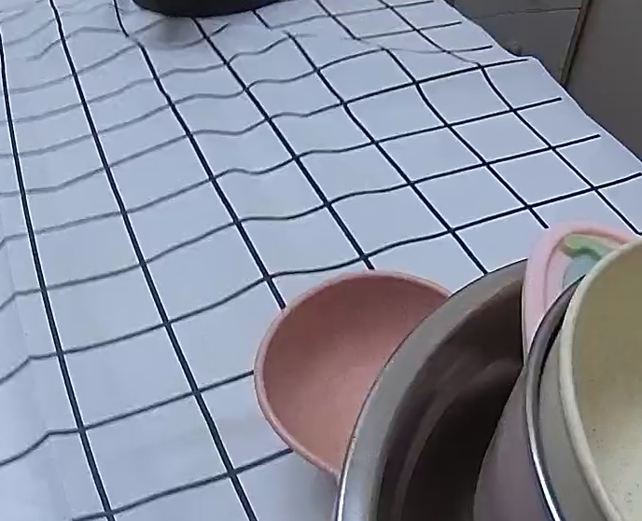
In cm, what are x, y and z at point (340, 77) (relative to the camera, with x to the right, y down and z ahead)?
(1.0, -11.1, 41.2)

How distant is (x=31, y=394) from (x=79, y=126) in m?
0.182

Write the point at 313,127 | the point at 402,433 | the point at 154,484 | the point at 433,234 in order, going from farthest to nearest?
the point at 313,127 → the point at 433,234 → the point at 154,484 → the point at 402,433

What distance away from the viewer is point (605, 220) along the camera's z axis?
337mm

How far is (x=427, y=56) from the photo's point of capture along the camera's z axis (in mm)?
433

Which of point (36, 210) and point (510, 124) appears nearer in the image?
point (36, 210)

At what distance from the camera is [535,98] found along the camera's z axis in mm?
408

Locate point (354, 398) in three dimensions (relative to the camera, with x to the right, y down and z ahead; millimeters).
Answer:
(10, 41, 207)

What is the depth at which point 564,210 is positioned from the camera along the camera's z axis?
340mm

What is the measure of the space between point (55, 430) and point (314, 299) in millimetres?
116

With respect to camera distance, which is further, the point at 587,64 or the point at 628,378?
the point at 587,64

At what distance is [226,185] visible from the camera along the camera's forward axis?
1.118 feet

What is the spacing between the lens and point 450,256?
0.313m

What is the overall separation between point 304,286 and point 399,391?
149 millimetres

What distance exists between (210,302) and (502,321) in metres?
0.151

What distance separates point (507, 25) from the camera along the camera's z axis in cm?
107.1

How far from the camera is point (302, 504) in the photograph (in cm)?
22.9
